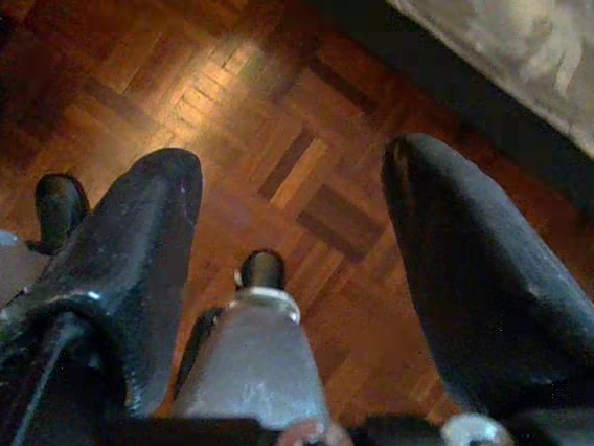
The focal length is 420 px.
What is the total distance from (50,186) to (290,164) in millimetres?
339

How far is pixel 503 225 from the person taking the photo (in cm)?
6.4

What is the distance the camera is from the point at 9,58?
0.596 metres

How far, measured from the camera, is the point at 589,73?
371mm

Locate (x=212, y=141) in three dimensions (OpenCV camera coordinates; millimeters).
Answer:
(-128, -122, 629)

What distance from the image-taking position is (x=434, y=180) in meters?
0.077

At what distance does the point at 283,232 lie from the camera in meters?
0.656

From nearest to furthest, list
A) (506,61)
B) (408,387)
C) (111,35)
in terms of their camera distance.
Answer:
(506,61) < (111,35) < (408,387)

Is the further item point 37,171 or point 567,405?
point 37,171

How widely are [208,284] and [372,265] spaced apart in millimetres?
260

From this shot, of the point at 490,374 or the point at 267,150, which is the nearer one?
the point at 490,374

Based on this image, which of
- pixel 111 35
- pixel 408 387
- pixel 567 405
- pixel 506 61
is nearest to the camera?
pixel 567 405

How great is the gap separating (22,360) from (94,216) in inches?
0.87

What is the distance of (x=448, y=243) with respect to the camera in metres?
0.071

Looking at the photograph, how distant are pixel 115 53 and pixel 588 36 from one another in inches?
22.65

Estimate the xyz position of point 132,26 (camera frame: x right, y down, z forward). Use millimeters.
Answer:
(-243, -288, 602)

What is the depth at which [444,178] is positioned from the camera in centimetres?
7.4

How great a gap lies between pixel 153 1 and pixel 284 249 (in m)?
0.417

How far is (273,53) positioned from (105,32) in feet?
0.816

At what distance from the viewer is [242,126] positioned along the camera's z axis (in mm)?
630

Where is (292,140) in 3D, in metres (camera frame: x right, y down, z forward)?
(-0.009, -0.124, 0.638)

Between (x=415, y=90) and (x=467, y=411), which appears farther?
(x=415, y=90)

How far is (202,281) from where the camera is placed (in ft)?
2.155
